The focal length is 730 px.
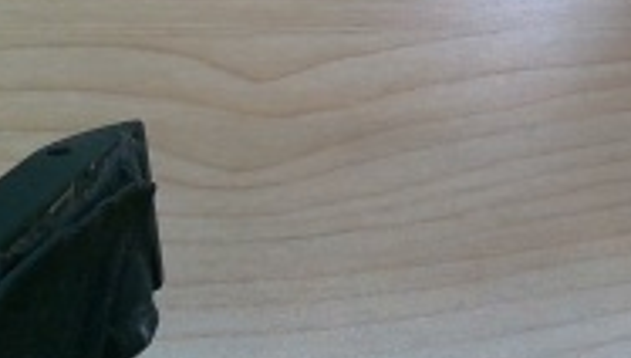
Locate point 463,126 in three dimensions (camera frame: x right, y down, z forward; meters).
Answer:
(0.032, -0.011, 0.152)

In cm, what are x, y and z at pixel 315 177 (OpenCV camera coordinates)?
(0.0, 0.0, 14.5)

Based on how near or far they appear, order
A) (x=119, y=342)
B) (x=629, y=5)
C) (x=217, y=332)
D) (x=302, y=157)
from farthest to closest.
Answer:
(x=629, y=5) > (x=302, y=157) > (x=217, y=332) > (x=119, y=342)

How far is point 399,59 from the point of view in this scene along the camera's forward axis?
16.5 centimetres

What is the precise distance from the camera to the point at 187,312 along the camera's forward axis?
0.129m

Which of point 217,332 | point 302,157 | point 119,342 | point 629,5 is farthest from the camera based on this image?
point 629,5

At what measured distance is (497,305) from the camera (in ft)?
0.417

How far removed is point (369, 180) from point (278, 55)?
1.58 inches

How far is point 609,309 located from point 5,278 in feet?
0.324

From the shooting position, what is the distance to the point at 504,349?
0.122 metres

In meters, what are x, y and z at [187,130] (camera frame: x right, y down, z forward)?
(-0.025, -0.010, 0.154)

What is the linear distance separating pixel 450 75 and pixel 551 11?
0.036 metres

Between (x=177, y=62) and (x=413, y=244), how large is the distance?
0.068 m

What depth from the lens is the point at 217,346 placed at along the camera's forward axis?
12.5 centimetres

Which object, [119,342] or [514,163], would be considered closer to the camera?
[119,342]

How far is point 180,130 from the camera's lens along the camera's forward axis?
154 mm

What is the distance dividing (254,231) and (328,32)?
0.185 feet

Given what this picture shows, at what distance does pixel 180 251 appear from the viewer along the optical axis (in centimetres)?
13.6

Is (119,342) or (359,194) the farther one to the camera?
(359,194)

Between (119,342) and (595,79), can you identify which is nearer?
(119,342)

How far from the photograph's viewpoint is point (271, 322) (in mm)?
127

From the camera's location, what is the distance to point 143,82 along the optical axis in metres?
0.162

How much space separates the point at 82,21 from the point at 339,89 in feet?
0.202
